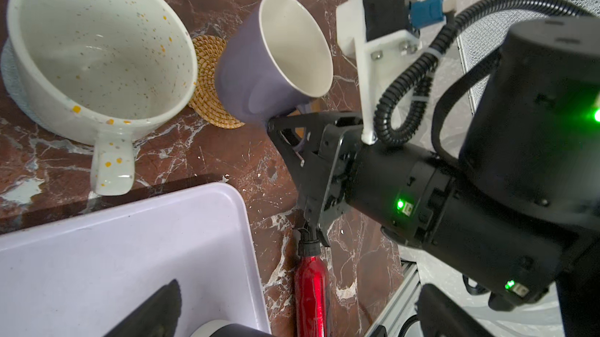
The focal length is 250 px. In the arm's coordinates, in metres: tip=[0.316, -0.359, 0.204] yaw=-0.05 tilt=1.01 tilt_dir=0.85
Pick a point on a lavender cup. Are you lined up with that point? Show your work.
Lavender cup: pixel (252, 74)
Where the gripper would land if it went straight down: (147, 259)
Gap right in the picture ≈ 0.026 m
Gap up in the picture ≈ 0.137 m
Picture right, in the arm's axes = (cos(yaw), sin(yaw)) = (cos(-0.05), sin(-0.05)) = (0.999, -0.050)
Picture up, in the arm's axes = (-sin(yaw), cos(yaw)) = (0.050, 0.999)
Move = gap right × picture right + gap up × picture up = 0.026 × (0.999, -0.050) + 0.137 × (0.050, 0.999) = (0.033, 0.136) m
Target = tip + move = (0.316, -0.359) + (0.033, 0.136) = (0.349, -0.223) m
Distance to move = √(0.033² + 0.136²) = 0.140 m
Lined up (within 0.02 m)? 0.140 ≥ 0.02, so no
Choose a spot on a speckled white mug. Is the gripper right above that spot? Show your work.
Speckled white mug: pixel (106, 59)
Where the gripper would land if it went straight down: (147, 259)
Gap right in the picture ≈ -0.058 m
Gap up in the picture ≈ 0.157 m
Picture right, in the arm's axes = (cos(yaw), sin(yaw)) = (cos(-0.05), sin(-0.05)) = (0.999, -0.050)
Picture up, in the arm's axes = (-sin(yaw), cos(yaw)) = (0.050, 0.999)
Move = gap right × picture right + gap up × picture up = -0.058 × (0.999, -0.050) + 0.157 × (0.050, 0.999) = (-0.050, 0.160) m
Target = tip + move = (0.316, -0.359) + (-0.050, 0.160) = (0.266, -0.199) m
Distance to move = √((-0.050)² + 0.160²) = 0.168 m
Lined up (within 0.02 m)? 0.168 ≥ 0.02, so no
